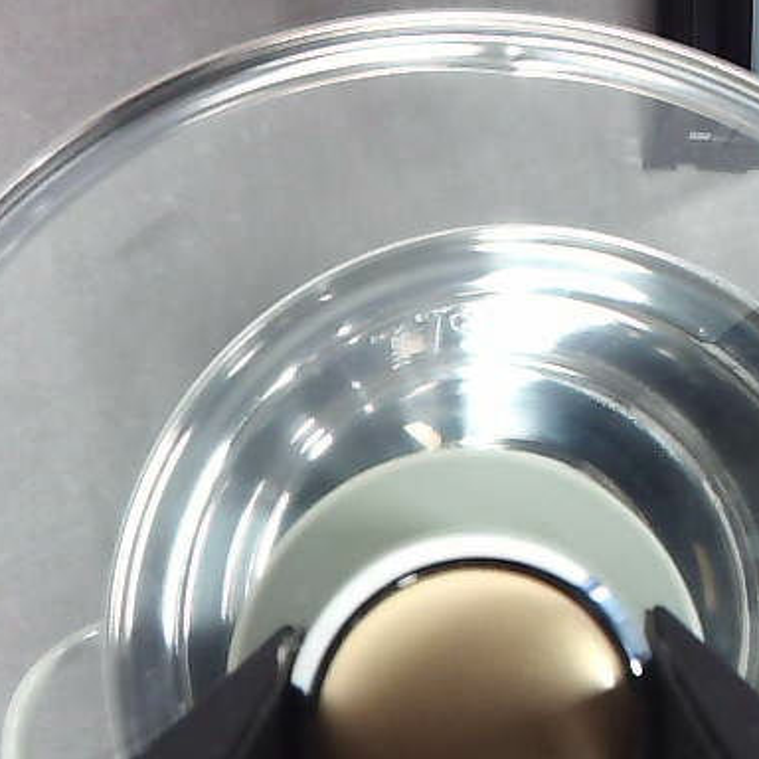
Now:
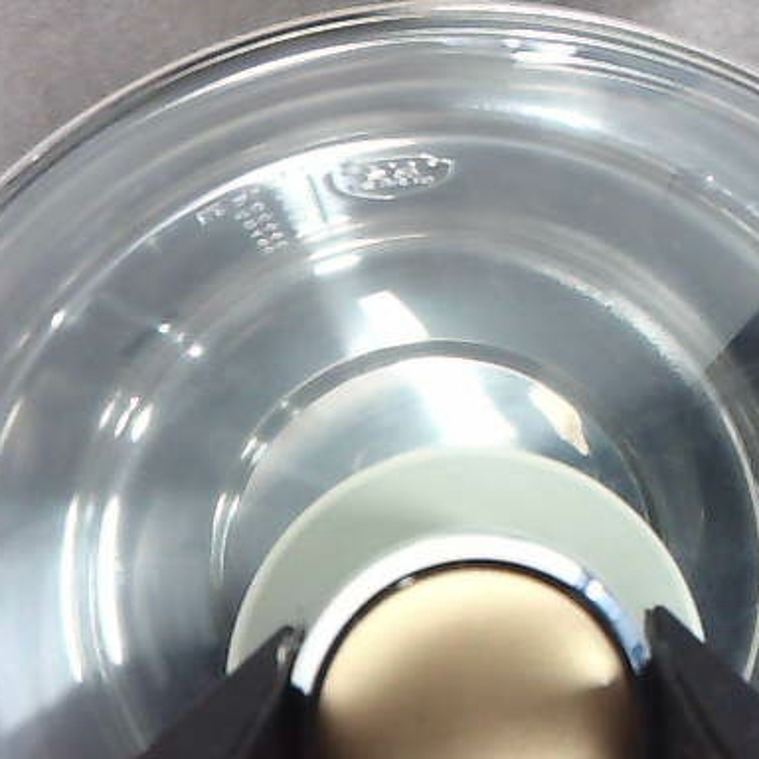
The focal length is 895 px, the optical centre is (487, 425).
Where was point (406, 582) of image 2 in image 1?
moved
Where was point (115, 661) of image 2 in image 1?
hidden
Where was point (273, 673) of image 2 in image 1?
on the gripper
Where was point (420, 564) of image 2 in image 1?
moved
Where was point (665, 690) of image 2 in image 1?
on the gripper
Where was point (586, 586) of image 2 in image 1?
moved
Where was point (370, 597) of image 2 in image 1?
moved
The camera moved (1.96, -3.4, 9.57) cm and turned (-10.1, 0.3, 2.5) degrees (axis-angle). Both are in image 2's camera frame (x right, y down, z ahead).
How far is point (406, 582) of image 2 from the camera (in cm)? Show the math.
In image 1: it moved, so can't triangulate
Depth ≈ 10.9 cm
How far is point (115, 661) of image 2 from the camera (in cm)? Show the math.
In image 1: hidden, so can't triangulate
Depth ≈ 23.3 cm
